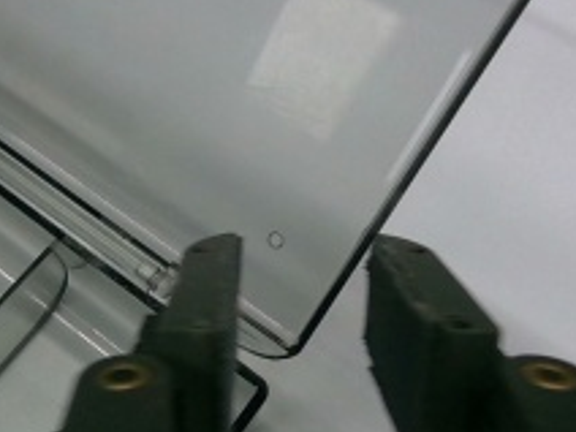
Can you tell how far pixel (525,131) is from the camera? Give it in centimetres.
Pixel (525,131) sits about 18.8 centimetres away.
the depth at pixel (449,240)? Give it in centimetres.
It's roughly 17.1 centimetres from the lens.
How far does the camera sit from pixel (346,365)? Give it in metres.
Pixel (346,365) sits about 0.155 metres away.
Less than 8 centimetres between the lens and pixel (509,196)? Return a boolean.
false
